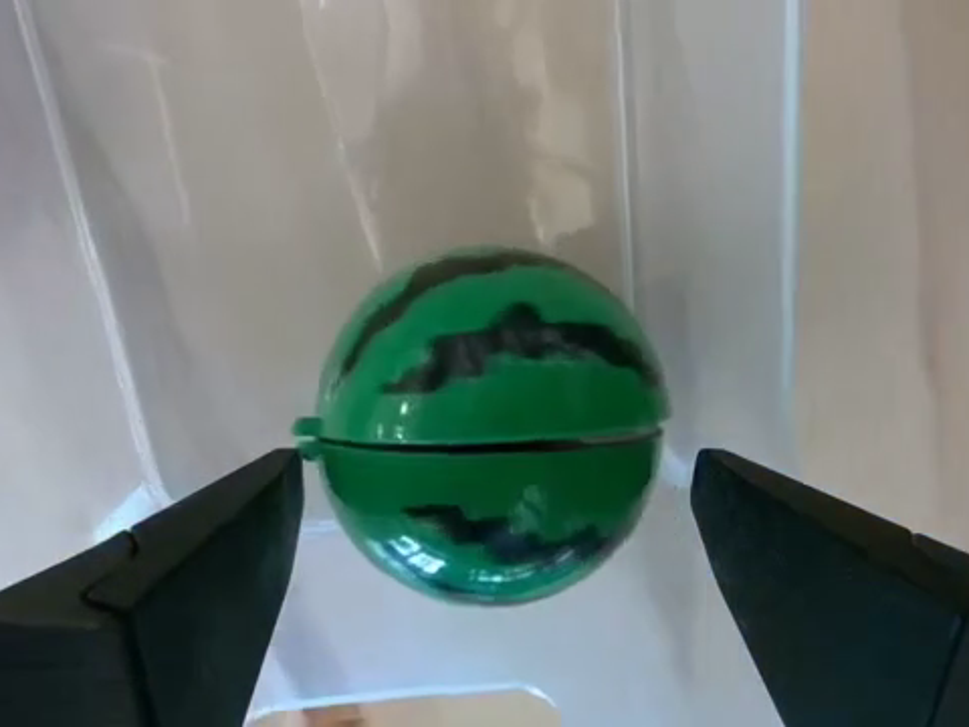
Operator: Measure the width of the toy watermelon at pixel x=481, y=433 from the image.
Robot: 2.2 inches
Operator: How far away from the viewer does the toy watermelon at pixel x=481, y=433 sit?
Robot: 3.7 inches
